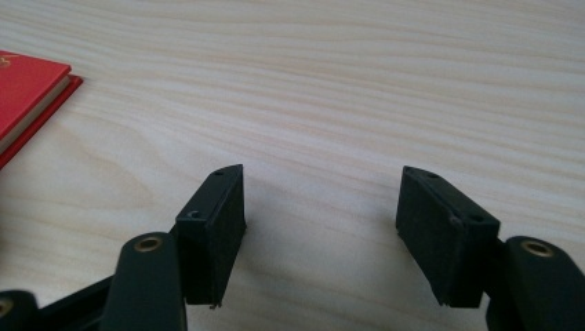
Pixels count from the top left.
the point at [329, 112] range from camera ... 5.3 inches
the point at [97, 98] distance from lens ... 5.5 inches
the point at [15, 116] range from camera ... 4.7 inches
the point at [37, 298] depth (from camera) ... 3.7 inches
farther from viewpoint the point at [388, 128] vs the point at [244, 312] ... the point at [388, 128]
